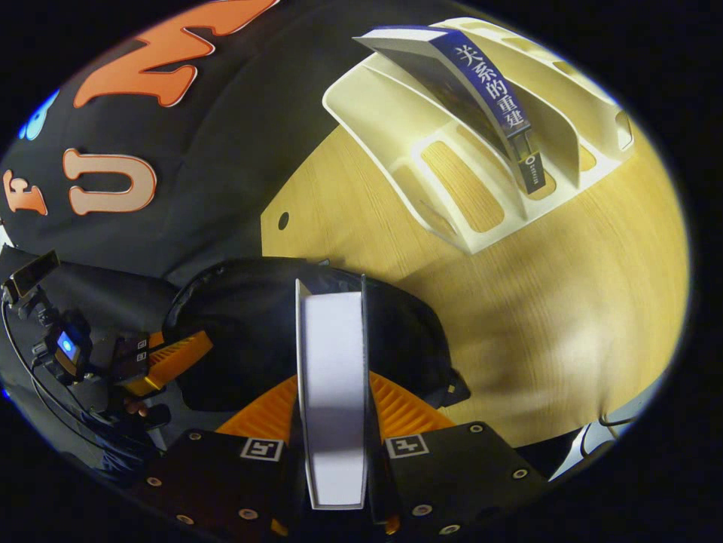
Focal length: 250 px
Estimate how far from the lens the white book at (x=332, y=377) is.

about 10.5 cm

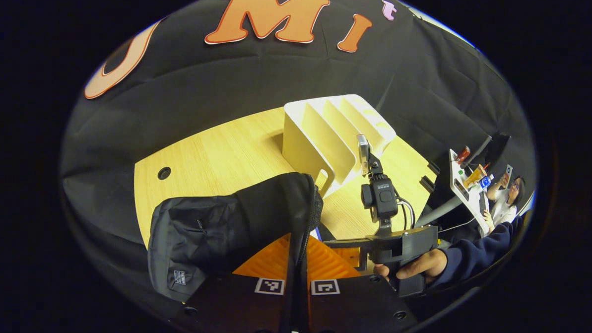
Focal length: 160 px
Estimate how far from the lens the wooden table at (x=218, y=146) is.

about 51.6 cm

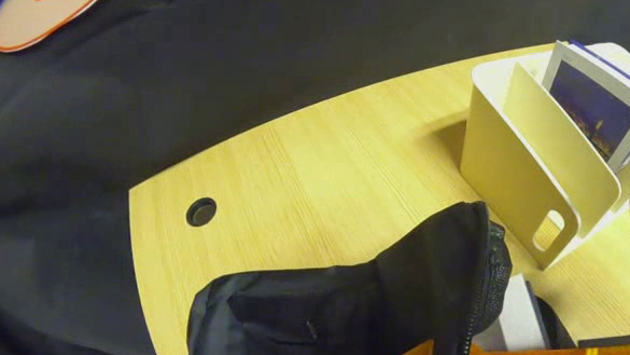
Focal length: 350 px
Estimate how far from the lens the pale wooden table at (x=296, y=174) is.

about 55.9 cm

